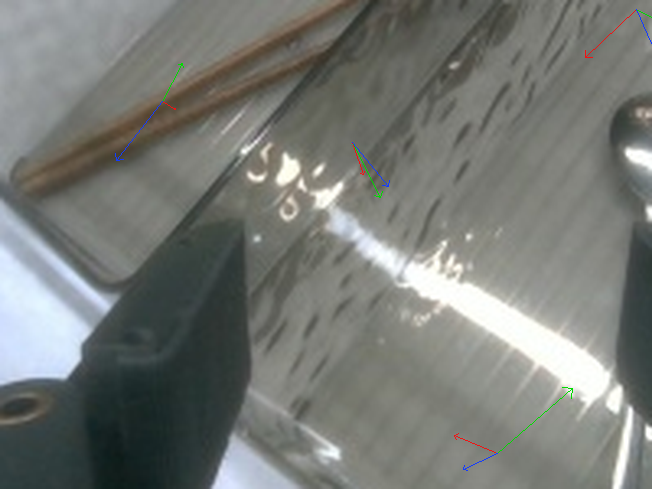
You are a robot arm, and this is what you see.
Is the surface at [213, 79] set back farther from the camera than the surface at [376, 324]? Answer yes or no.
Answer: yes
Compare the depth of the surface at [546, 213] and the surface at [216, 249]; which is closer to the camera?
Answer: the surface at [216, 249]
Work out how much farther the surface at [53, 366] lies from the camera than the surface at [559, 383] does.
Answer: about 5.6 centimetres
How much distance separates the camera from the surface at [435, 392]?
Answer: about 24.4 centimetres
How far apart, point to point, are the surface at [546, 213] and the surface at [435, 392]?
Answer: about 7.8 centimetres
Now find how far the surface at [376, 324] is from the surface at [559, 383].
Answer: about 6.7 centimetres
